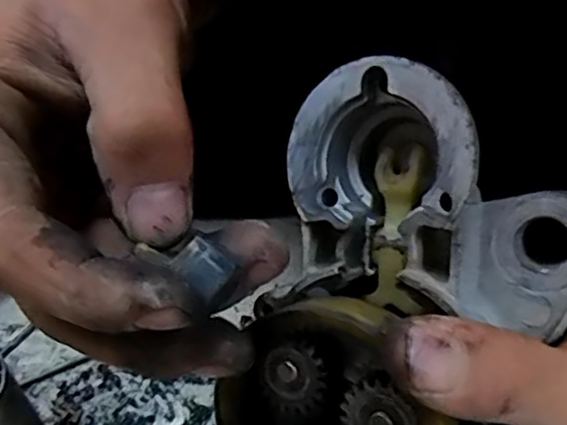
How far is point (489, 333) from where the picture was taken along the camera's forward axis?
0.13 meters

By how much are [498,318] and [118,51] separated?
116mm

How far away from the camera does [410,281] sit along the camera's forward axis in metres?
0.16

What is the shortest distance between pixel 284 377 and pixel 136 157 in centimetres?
6.3

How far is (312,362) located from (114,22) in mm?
90

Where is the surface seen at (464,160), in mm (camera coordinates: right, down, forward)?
(43, -11, 158)

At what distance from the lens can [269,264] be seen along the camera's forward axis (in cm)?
15.0

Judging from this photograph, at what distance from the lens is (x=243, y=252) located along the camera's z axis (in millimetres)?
151

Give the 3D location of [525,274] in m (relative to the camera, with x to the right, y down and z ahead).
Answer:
(0.062, 0.017, 0.166)

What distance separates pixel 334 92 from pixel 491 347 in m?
0.08

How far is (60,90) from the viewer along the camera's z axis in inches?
6.14

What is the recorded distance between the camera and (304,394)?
15.4 centimetres

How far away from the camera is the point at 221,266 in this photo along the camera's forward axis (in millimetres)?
137

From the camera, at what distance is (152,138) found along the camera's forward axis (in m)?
0.14

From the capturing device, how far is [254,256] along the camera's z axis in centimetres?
15.0

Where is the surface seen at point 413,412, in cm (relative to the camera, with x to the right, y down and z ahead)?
(2.9, 4.5, 13.9)

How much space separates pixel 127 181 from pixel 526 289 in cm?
10.3
